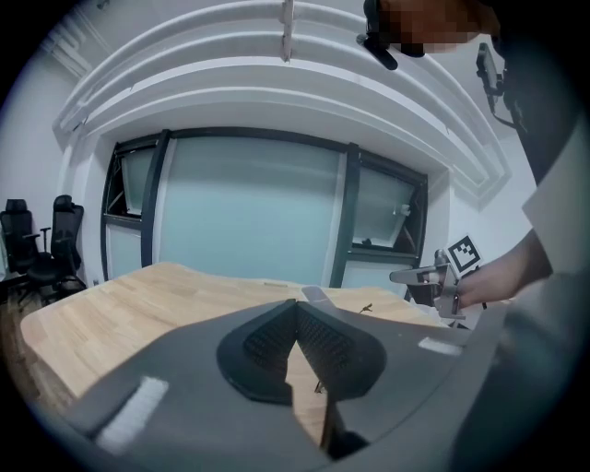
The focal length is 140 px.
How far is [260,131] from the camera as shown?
0.969 meters

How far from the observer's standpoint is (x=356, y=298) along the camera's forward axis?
633mm

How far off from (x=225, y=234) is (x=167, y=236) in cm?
59.7

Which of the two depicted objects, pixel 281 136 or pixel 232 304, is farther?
pixel 281 136

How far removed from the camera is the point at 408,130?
0.806 metres

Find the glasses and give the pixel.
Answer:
[366,307]

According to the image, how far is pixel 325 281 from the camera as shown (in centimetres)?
114.1

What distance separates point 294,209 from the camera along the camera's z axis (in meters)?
1.093

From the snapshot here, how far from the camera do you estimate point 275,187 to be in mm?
1066

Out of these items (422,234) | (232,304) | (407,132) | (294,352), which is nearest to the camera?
(294,352)

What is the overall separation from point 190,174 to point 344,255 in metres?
1.471

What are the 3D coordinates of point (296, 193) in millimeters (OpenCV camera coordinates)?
(13, -325, 1086)

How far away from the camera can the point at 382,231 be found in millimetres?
1466

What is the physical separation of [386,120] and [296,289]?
1.374m

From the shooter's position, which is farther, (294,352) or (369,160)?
(369,160)

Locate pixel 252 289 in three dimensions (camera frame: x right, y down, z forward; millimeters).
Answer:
(-194, 257, 594)

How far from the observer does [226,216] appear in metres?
1.042

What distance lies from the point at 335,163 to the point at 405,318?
1.179 m
